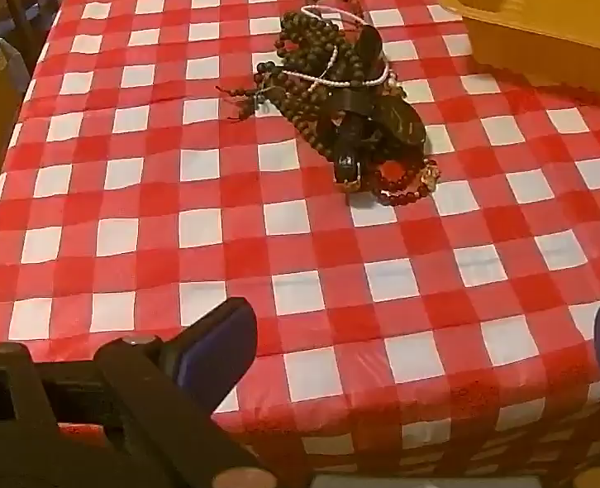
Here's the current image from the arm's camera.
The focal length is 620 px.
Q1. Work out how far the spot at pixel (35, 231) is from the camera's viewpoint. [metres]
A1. 0.384

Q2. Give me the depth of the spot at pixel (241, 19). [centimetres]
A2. 51.8

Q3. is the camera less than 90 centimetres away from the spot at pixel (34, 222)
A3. Yes

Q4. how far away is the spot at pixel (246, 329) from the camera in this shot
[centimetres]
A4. 14.3

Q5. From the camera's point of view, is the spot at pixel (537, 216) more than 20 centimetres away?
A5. Yes

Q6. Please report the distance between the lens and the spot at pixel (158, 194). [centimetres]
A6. 40.0

